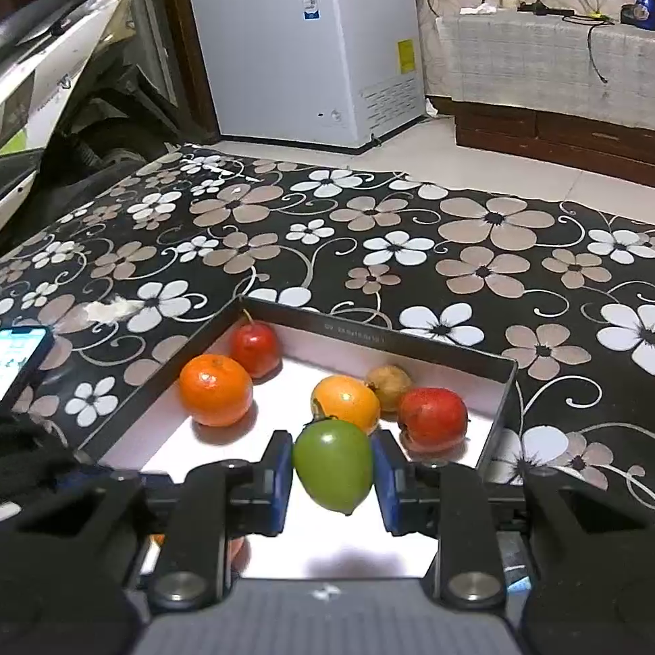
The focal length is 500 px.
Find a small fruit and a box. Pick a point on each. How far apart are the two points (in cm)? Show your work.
Small fruit: pixel (213, 383), depth ≈ 25.9 cm
Box: pixel (153, 433), depth ≈ 26.6 cm
Offset across the image ≈ 4.8 cm
Depth offset = 26.6 - 25.9 = 0.7 cm
Straight-line distance = √(offset across the image² + depth offset²) = √(4.8² + 0.7²) = 4.9 cm
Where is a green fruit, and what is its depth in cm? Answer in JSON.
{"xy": [333, 457], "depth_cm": 13.3}
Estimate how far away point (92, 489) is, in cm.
8.4
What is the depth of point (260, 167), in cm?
59.8
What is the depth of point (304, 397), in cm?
28.9
